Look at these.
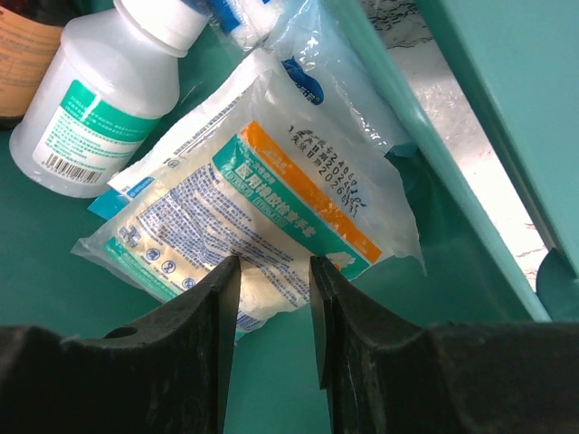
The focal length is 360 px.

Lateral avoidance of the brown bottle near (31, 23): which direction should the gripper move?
right
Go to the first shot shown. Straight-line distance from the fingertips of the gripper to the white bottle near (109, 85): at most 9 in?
yes
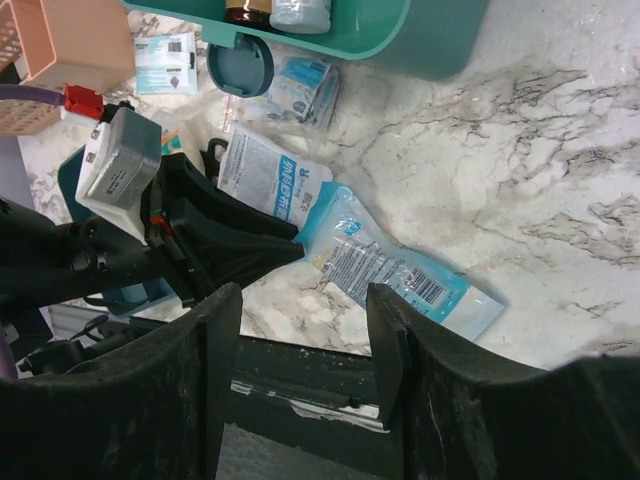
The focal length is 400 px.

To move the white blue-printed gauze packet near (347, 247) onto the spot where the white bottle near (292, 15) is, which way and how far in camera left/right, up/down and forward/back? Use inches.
left by 1.6 in; up by 6.5 in; back by 1.4 in
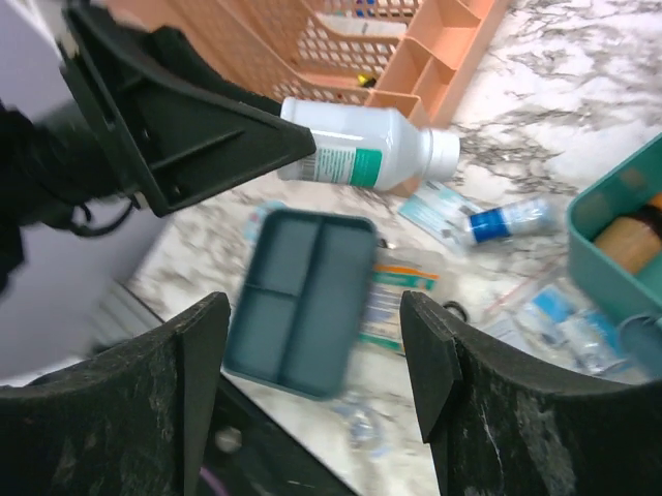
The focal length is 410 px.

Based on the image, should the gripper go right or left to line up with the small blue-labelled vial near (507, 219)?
right
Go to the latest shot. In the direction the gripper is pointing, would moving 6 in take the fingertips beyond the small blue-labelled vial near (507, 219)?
no
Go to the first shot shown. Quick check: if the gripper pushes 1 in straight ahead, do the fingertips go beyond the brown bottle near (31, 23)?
no
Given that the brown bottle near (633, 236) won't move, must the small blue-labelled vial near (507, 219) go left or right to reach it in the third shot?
right
